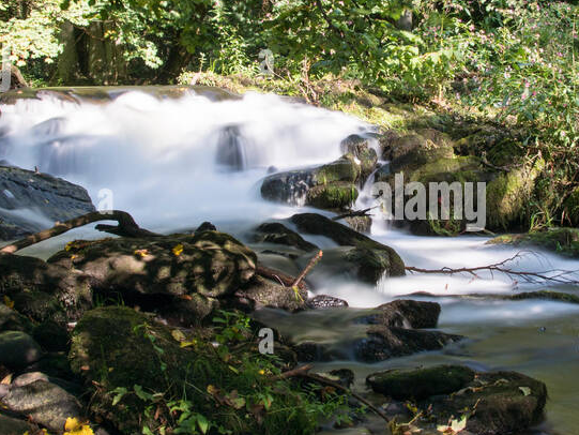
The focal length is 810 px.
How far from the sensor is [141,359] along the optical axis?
4.82 metres

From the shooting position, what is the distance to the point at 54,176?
13019 mm

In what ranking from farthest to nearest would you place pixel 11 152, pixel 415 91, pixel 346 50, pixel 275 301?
pixel 415 91 → pixel 11 152 → pixel 275 301 → pixel 346 50

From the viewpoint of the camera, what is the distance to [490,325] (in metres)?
7.62

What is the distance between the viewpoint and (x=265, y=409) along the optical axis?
15.5ft

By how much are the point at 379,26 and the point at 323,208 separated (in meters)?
7.32

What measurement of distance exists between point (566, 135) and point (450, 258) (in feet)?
11.4

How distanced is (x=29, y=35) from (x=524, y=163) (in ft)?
40.7

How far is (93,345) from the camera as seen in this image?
16.3 ft

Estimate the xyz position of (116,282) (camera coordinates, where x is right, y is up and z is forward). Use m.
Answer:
(-1.40, -0.54, 7.03)

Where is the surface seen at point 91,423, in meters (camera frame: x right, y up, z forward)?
(-1.03, -1.10, 4.52)

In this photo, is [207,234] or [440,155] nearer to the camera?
[207,234]

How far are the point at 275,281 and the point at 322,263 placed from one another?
3.52 ft

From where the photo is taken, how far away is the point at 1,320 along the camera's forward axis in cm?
594

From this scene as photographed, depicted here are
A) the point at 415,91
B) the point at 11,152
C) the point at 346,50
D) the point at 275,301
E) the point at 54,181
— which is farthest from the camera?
the point at 415,91

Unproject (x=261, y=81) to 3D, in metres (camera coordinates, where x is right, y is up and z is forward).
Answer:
(-0.59, 3.15, 19.51)

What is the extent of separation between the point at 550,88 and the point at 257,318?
7.69 meters

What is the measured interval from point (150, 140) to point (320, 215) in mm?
5641

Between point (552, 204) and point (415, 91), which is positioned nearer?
point (552, 204)

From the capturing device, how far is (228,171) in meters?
14.8

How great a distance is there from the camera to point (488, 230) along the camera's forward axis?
1262 centimetres

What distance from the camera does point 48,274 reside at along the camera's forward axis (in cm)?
680

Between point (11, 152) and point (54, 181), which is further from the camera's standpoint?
point (11, 152)
